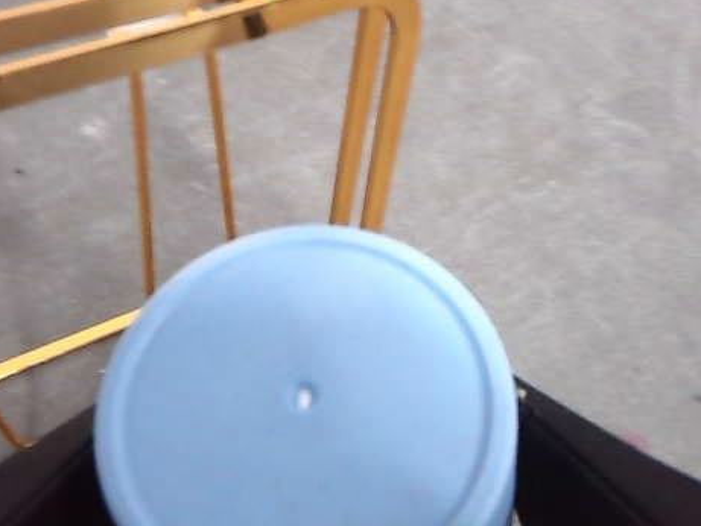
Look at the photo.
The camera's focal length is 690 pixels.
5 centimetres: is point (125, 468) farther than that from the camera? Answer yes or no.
yes

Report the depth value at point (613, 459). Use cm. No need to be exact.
10 centimetres

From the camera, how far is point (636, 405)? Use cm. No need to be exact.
27 centimetres

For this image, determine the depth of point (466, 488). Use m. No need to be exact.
0.09 metres

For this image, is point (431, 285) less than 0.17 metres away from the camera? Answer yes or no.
yes

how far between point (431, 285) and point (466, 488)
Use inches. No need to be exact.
1 inch

